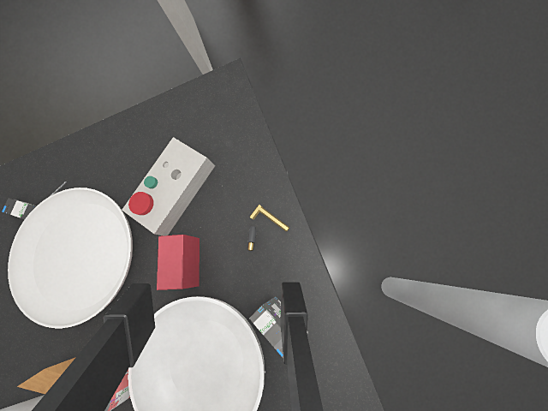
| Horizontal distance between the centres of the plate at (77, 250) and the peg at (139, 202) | 161 mm |
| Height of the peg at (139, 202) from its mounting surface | 11 mm |
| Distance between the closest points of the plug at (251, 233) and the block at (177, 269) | 86 mm |
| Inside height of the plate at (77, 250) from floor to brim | 24 mm |
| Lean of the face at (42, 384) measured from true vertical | 37° |
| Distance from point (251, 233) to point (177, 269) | 124 mm |
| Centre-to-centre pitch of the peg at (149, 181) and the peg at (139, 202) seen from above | 39 mm |
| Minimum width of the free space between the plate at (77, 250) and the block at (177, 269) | 67 mm |
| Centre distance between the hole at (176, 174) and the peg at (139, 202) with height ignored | 74 mm |
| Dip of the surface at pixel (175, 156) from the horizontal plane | 0° |
